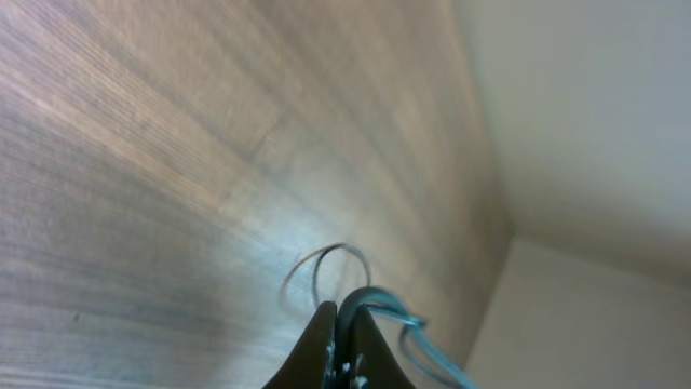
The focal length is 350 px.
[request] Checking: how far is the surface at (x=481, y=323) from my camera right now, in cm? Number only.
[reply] 91.4
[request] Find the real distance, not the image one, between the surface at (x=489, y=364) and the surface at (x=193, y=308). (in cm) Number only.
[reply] 90.5
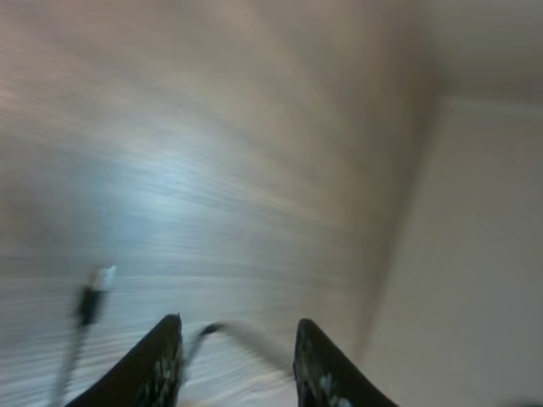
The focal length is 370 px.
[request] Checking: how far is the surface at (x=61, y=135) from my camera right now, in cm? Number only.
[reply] 19.8
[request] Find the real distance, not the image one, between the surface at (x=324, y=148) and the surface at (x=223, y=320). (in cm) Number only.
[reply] 24.5
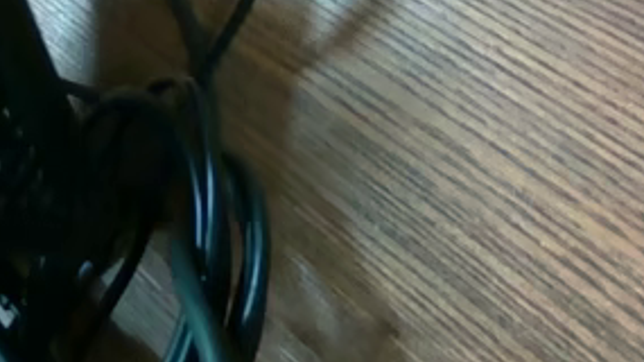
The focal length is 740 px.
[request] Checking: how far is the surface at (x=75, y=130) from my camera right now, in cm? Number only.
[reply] 15.4
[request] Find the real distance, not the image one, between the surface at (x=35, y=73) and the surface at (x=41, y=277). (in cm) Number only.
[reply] 4.9
